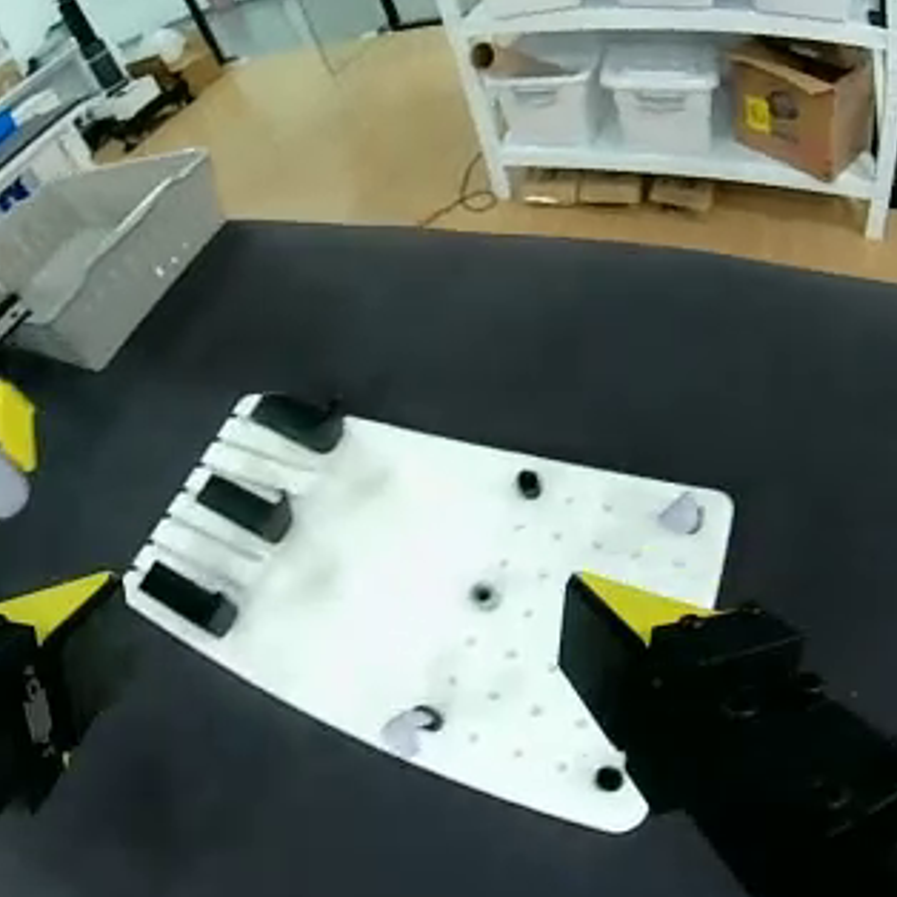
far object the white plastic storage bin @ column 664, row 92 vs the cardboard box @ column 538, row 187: The cardboard box
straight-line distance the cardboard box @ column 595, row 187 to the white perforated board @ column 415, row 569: 160.7 cm
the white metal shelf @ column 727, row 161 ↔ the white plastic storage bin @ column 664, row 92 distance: 25.0 cm
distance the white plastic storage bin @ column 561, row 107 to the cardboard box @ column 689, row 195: 43.3 cm
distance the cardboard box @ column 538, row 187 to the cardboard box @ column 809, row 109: 85.6 cm
